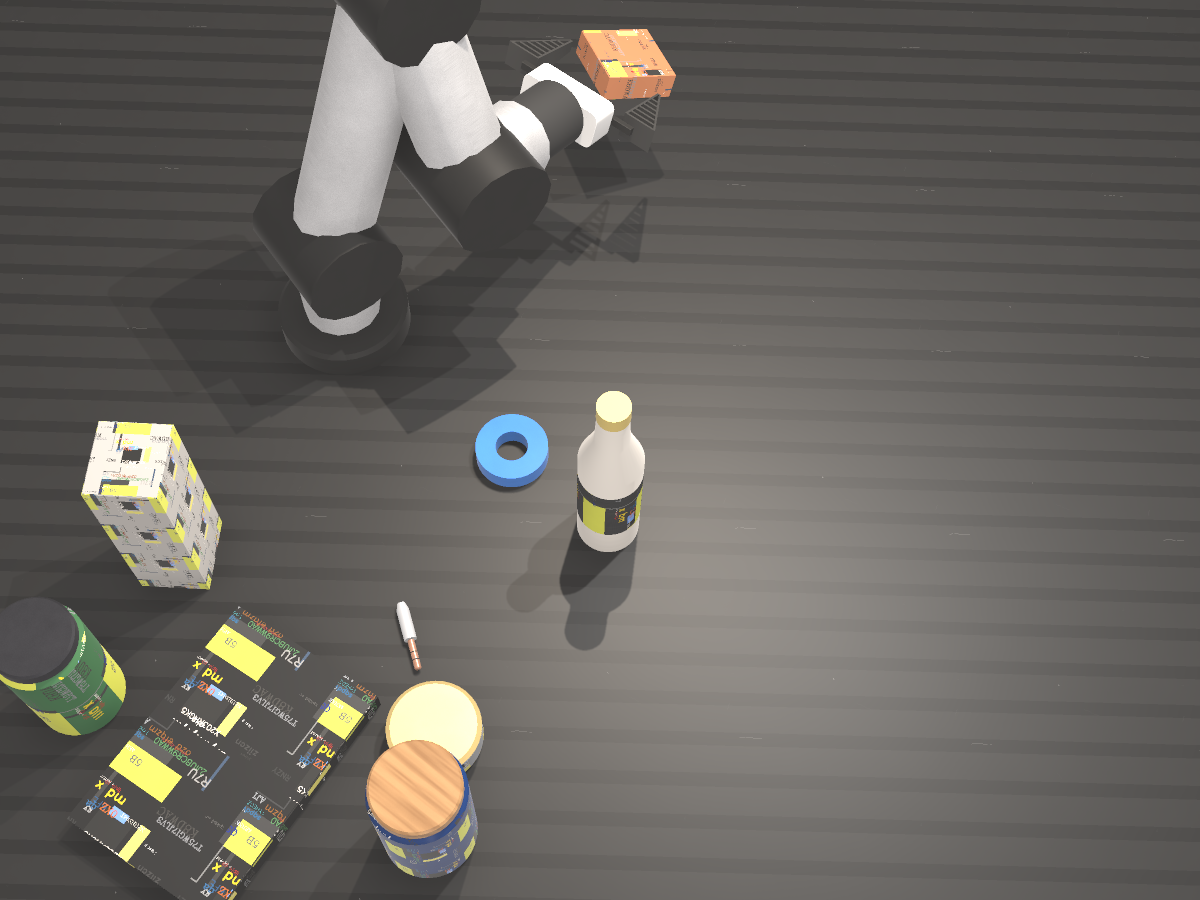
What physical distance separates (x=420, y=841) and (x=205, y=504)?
0.40 metres

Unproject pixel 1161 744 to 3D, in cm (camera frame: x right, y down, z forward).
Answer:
(50.9, 26.7, 132.9)

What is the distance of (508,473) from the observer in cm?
142.4

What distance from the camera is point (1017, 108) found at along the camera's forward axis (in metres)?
1.67

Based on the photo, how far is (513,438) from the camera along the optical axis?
57.41 inches

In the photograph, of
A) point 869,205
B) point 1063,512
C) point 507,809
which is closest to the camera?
point 507,809

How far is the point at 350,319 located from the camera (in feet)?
4.77

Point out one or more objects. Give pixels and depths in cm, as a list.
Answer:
- bottle [610, 477]: 127.7 cm
- box [152, 504]: 121.9 cm

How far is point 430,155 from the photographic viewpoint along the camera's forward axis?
4.178 ft

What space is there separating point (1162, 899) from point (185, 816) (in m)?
0.84

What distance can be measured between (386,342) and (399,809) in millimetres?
516

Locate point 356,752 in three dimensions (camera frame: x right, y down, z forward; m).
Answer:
(-0.218, 0.271, 1.312)

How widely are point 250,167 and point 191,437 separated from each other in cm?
33.8

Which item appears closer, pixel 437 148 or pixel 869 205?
pixel 437 148

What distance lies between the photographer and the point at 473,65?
123.7cm

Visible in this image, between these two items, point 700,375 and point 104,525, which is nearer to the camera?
point 104,525

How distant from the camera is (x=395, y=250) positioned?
54.35 inches

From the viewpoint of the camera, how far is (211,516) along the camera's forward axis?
1.38m
